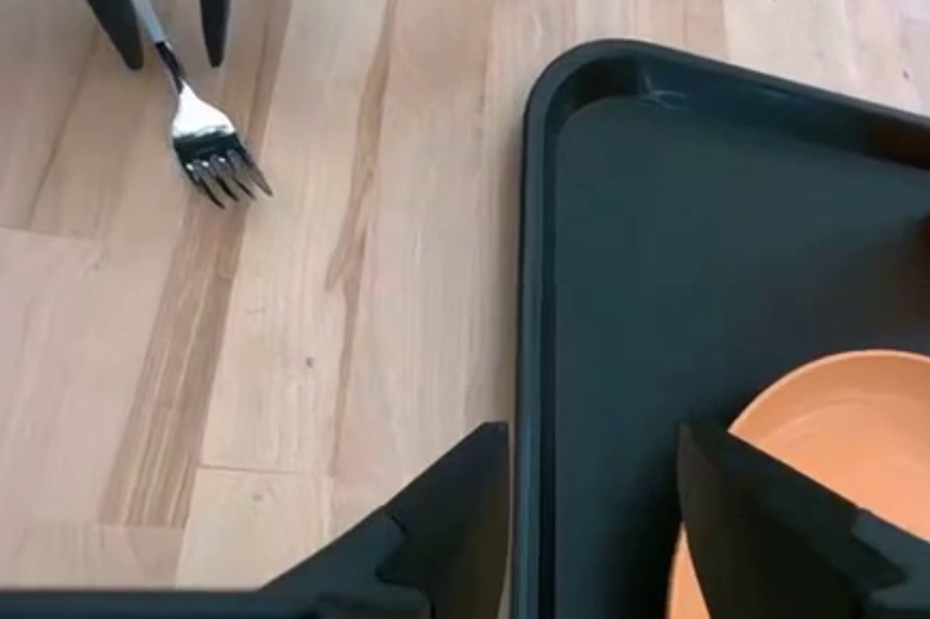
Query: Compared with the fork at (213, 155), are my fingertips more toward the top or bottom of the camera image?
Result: bottom
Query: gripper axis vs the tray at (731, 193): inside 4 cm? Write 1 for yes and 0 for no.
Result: 0
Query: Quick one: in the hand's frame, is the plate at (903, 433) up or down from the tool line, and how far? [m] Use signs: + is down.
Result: 0.103
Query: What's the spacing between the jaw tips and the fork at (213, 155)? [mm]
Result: 234
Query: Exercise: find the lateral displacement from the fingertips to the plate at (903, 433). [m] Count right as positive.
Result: 0.164
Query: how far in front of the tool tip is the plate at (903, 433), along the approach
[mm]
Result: 191
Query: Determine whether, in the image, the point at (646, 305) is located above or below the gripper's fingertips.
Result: above
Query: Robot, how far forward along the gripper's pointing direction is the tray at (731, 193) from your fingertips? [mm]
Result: 261
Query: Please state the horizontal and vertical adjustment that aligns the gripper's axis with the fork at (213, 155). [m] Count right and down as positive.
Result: (-0.137, -0.024)
